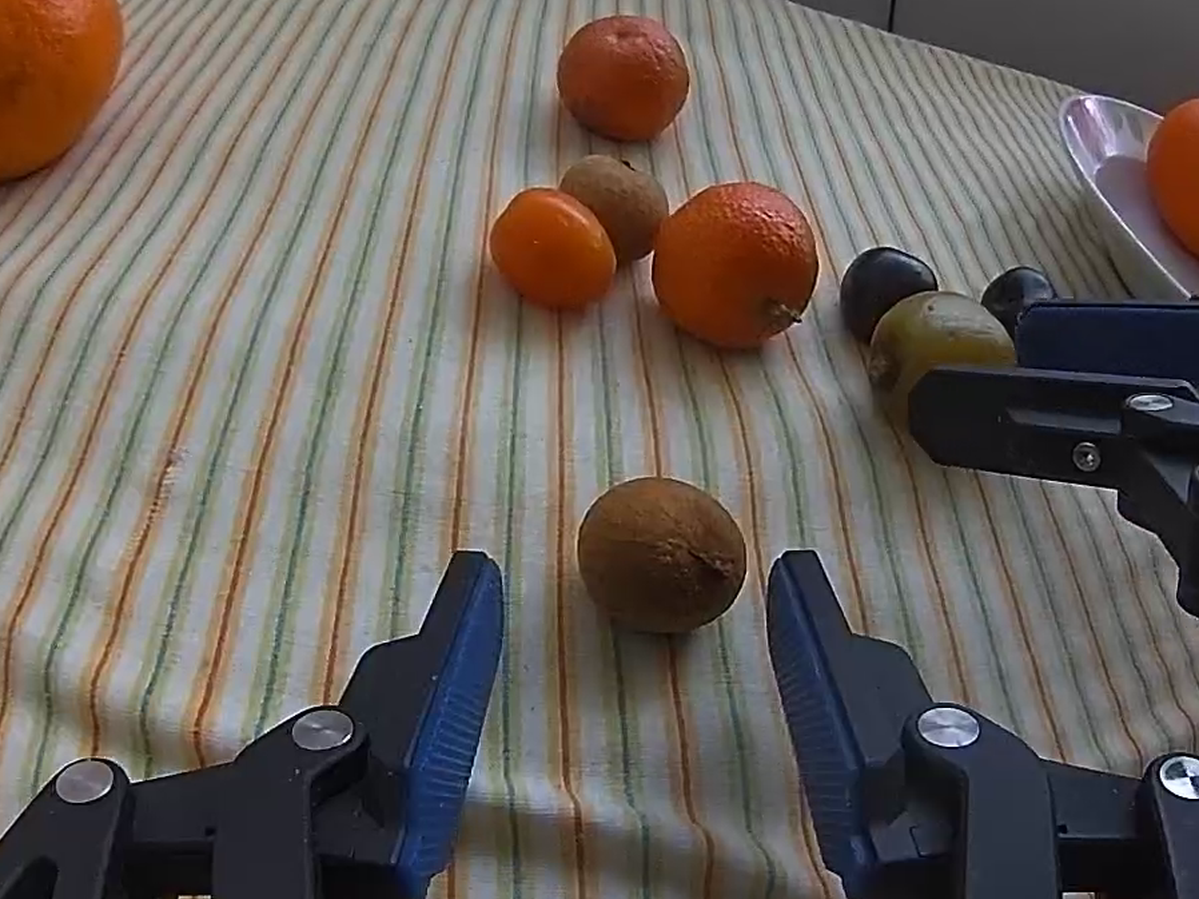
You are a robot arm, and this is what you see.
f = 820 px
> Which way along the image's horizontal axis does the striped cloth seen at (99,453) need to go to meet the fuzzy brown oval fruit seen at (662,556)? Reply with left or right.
right
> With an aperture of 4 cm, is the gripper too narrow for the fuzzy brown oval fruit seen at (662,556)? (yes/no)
no
